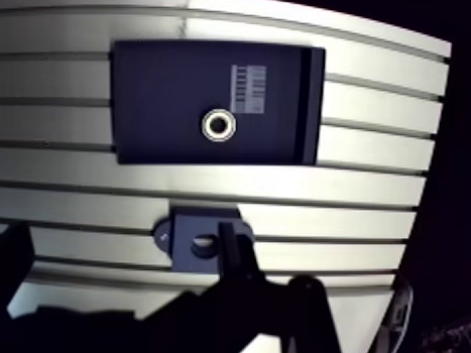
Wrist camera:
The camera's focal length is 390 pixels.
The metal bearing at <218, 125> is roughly 3.4 centimeters across.
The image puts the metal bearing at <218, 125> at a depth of 40.0 centimeters.
